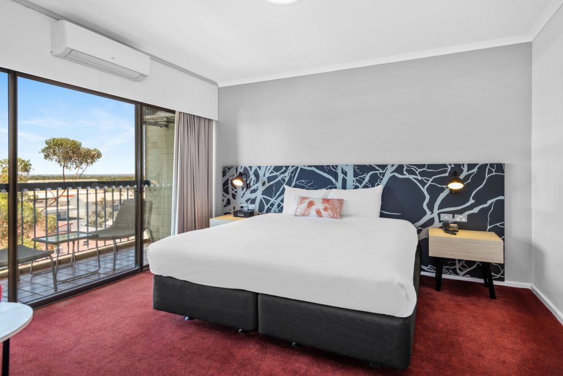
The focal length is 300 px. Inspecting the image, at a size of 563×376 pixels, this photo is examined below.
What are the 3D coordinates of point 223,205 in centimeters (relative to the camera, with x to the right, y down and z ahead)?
(-91, 28, 467)

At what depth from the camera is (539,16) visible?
2.68 m

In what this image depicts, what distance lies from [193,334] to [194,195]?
94.9 inches

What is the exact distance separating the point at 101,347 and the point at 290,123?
10.6 feet

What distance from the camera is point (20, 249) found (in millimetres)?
2557

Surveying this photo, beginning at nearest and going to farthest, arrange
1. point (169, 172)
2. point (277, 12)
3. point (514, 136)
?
point (277, 12), point (514, 136), point (169, 172)

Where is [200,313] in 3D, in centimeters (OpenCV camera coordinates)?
(-58, 91, 216)

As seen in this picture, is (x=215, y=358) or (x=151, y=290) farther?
(x=151, y=290)

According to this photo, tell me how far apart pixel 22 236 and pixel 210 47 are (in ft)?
8.49

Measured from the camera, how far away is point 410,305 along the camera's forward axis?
1.59m

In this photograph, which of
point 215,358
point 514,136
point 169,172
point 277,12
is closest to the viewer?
point 215,358

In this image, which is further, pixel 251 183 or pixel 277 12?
pixel 251 183

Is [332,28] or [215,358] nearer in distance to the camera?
[215,358]

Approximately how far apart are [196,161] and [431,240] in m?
3.20

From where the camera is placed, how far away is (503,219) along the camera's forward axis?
3139mm

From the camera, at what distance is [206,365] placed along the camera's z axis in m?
1.83

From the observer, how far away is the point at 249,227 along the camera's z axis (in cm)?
293

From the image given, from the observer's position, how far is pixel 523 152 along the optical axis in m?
3.09

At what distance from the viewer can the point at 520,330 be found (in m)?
2.26

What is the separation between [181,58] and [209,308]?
2.96m

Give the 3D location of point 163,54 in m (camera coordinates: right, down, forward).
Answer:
(-1.41, -1.58, 3.53)

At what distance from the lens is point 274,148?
4.30 metres

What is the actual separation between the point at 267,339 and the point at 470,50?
11.7 ft
